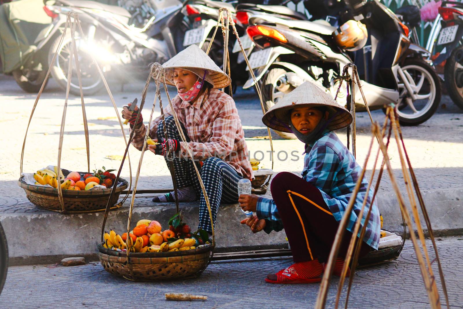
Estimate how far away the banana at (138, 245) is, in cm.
464.8
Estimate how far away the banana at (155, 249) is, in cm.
461.3
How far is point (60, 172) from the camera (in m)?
5.918
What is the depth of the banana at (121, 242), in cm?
475.0
